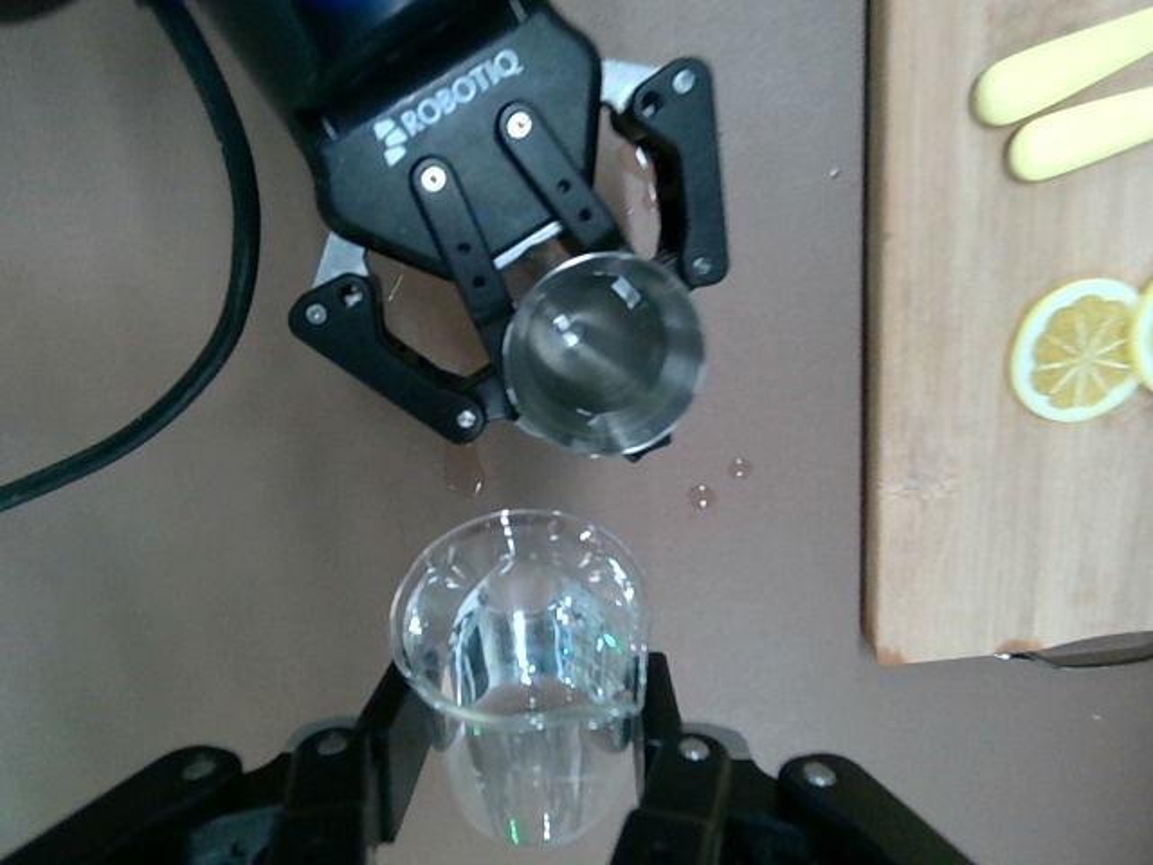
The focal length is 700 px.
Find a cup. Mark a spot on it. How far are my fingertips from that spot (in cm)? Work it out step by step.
Where the fingertips would meet: pixel (535, 689), depth: about 16.4 cm
Cup: pixel (599, 352), depth: about 15.8 cm
Forward = object depth - fingertip depth = 15.8 - 16.4 = -0.6 cm
Right of the fingertips: about 1.5 cm
Down from the fingertips: about -7.9 cm
Distance = sqrt(forward^2 + right^2 + down^2) = sqrt((-0.6)^2 + 1.5^2 + (-7.9)^2) = 8.1 cm
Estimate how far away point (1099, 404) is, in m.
0.290
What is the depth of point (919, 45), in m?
0.251
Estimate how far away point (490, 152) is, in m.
0.144
